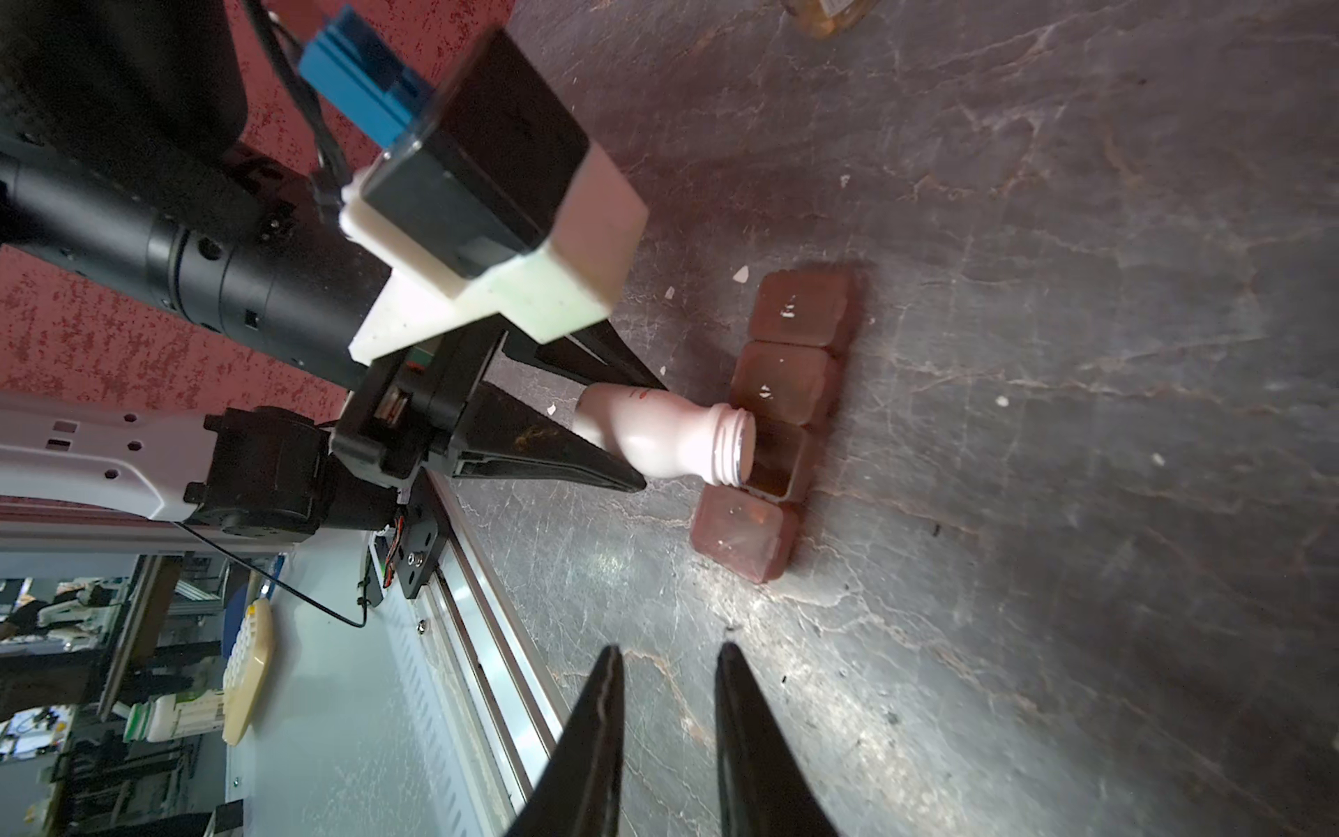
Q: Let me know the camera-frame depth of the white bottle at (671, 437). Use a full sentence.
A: The white bottle at (671, 437) lies at roughly 178 mm from the camera.
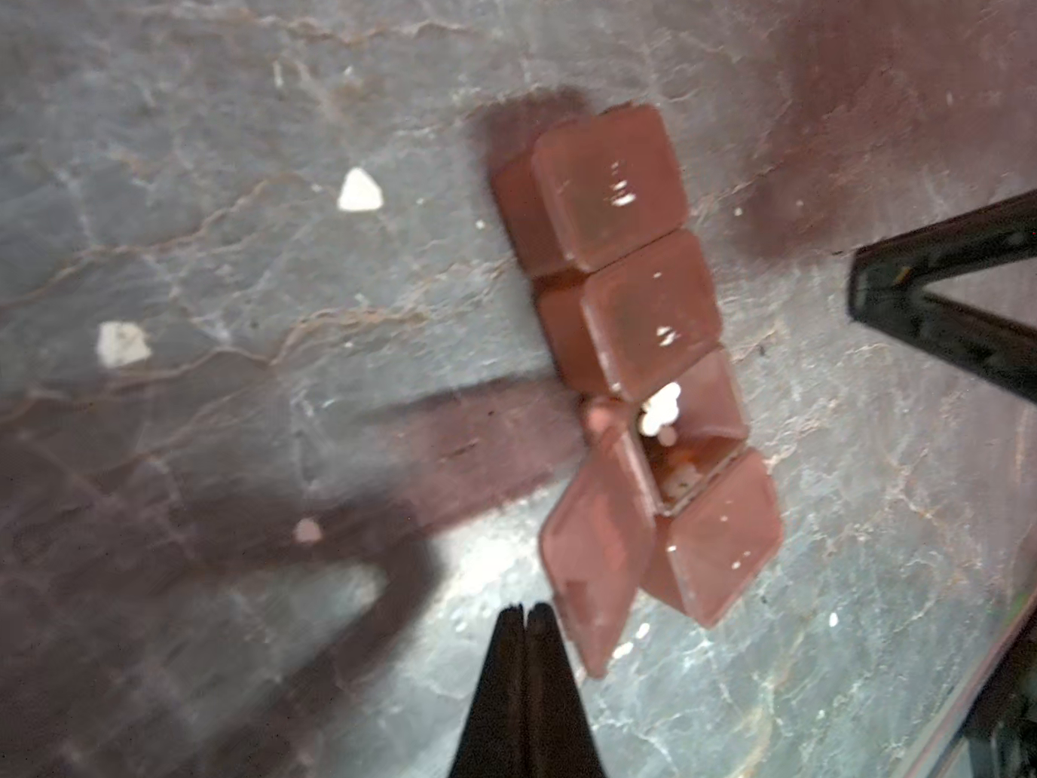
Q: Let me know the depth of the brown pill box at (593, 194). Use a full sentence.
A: The brown pill box at (593, 194) lies at roughly 109 mm from the camera.
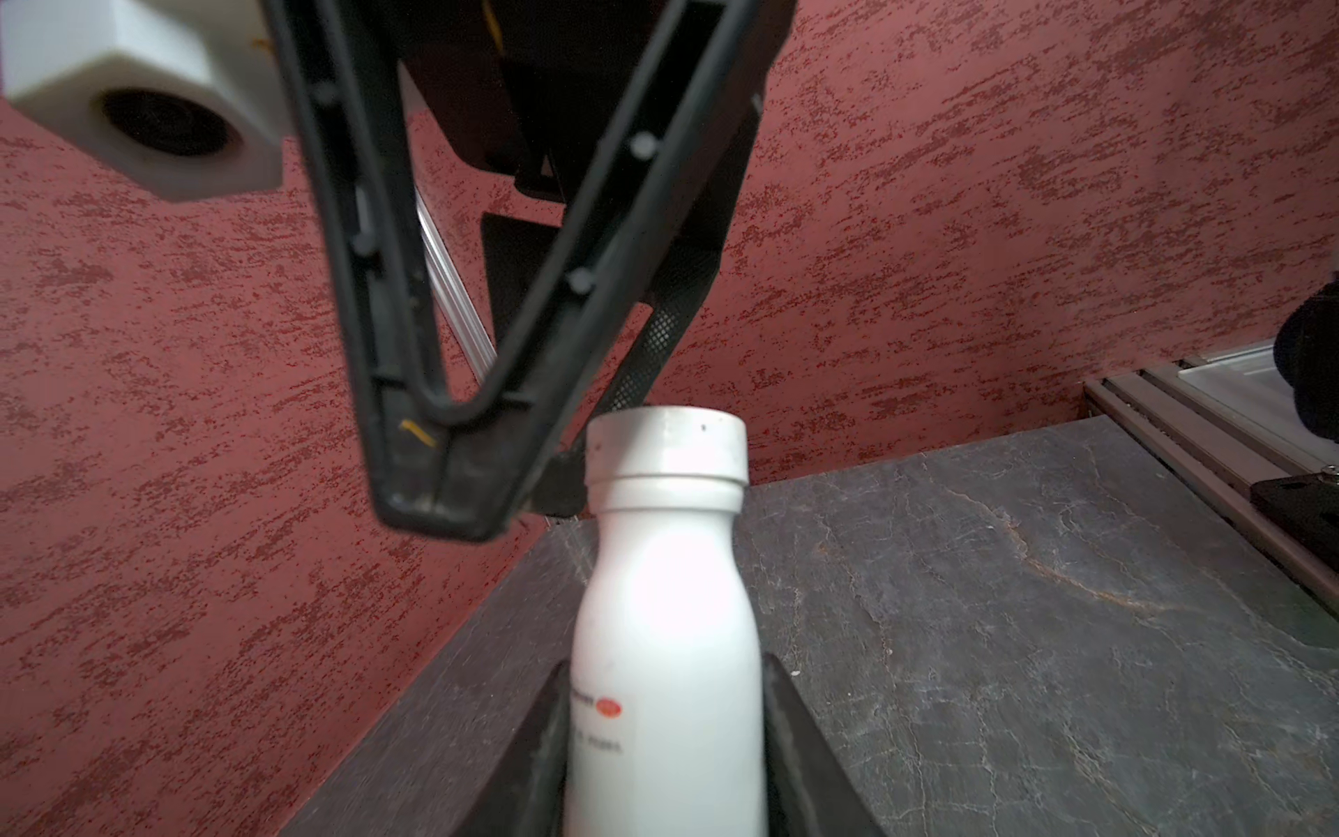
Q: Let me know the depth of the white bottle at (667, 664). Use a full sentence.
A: The white bottle at (667, 664) lies at roughly 71 mm from the camera.
